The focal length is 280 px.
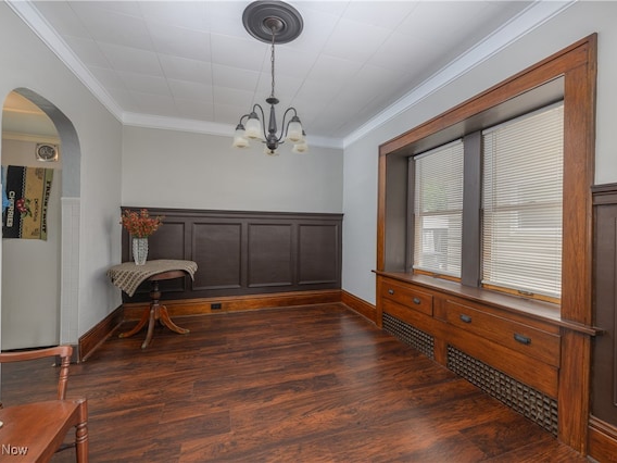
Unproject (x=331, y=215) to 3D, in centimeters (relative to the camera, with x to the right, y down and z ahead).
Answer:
(40, -26, 467)

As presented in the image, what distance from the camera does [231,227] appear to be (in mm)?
4276

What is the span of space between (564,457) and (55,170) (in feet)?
14.7

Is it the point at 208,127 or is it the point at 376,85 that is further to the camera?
the point at 208,127

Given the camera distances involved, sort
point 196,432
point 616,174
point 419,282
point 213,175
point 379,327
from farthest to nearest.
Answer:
point 213,175 > point 379,327 > point 419,282 > point 196,432 > point 616,174

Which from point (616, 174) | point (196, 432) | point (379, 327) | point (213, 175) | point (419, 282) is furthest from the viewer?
point (213, 175)

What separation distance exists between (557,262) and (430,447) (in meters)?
1.55

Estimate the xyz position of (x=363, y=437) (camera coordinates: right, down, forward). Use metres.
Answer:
(0.33, 1.23, 1.68)

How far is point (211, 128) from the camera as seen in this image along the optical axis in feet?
13.6

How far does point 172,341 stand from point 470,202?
3.40 metres

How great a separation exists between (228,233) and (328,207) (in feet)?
5.45

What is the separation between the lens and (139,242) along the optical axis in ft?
10.8

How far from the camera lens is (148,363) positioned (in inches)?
102

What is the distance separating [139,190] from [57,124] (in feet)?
4.53

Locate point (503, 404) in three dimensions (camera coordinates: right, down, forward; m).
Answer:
(1.40, 1.24, 1.99)

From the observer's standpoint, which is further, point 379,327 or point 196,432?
point 379,327

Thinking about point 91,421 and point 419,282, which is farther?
point 419,282

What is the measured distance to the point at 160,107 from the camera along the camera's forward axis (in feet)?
11.8

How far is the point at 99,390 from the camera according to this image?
2171mm

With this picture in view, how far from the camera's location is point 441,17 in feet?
6.37

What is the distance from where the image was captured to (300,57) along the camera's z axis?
8.05ft

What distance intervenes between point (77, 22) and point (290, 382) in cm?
316

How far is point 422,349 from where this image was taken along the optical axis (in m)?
2.82
